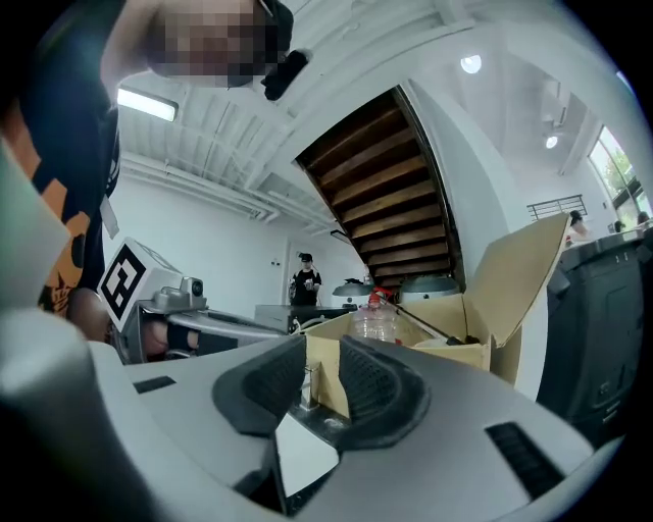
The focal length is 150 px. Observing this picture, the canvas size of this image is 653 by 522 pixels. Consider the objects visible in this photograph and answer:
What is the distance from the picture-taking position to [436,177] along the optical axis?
1.237 m

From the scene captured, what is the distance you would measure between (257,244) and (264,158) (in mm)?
1569

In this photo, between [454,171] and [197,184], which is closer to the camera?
[454,171]

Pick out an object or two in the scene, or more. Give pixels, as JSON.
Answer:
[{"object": "person", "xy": [304, 277]}]

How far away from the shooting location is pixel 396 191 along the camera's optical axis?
1630mm

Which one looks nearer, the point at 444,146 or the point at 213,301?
the point at 444,146

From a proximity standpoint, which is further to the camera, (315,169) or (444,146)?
(315,169)

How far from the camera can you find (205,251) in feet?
6.644

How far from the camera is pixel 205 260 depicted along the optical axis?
6.602 feet

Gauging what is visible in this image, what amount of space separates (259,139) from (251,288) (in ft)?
7.302

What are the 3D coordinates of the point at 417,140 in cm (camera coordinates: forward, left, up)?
(108.2, -85.7, 109.7)

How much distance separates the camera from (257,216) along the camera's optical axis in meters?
2.658

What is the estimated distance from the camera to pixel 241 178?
2053 millimetres

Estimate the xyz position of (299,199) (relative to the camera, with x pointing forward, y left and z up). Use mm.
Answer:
(2693, 461, 1094)

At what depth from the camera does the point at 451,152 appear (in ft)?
2.420

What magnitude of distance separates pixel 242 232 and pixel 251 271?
2.319ft

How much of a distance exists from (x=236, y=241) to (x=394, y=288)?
280.3cm

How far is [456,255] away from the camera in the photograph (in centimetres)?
176.8
